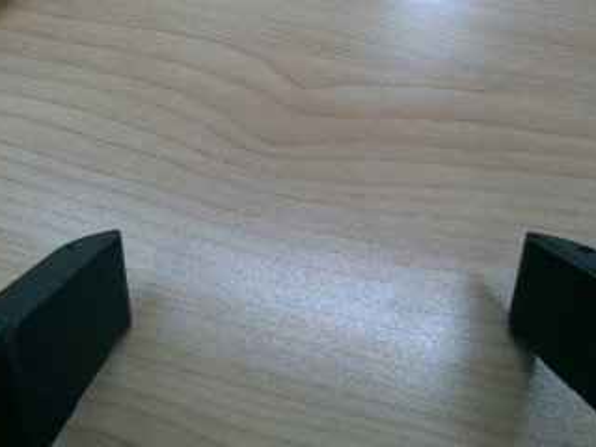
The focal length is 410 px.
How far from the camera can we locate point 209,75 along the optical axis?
134 mm

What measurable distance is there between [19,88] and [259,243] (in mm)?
98

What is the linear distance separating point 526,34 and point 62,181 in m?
0.164

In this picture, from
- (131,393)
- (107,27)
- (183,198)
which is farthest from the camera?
(107,27)

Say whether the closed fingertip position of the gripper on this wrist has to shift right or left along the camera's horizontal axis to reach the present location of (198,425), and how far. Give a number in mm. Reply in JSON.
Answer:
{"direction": "left", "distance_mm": 26}

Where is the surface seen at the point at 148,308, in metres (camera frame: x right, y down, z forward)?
(-0.037, 0.021, 0.099)

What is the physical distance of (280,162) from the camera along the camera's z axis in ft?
0.392

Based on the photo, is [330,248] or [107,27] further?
[107,27]

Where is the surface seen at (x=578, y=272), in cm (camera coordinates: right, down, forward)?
(4.9, 0.9, 7.2)

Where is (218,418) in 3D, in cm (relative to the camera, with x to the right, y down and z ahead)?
(-1.8, 4.3, 8.9)

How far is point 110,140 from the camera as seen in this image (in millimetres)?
121

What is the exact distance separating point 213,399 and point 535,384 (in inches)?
2.92

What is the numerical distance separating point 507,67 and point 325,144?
2.83 inches

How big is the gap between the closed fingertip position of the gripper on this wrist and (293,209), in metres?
0.012

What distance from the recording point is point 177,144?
0.121 meters

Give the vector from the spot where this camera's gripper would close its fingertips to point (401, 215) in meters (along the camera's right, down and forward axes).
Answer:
(0.024, -0.009, 0.001)

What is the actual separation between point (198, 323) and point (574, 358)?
0.255 feet

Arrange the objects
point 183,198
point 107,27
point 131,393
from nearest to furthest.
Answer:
1. point 131,393
2. point 183,198
3. point 107,27

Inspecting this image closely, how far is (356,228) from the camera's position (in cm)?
11.1

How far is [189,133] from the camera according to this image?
123 mm

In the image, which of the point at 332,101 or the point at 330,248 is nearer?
the point at 330,248

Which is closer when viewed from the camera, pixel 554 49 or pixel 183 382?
pixel 183 382

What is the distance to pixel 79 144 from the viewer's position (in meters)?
0.120

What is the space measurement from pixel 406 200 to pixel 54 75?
0.121m

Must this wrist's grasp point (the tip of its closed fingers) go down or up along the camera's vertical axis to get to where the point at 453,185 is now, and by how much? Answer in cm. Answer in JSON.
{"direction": "up", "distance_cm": 1.7}

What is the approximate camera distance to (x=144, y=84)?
13.1 cm

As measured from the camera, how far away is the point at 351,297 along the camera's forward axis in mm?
103
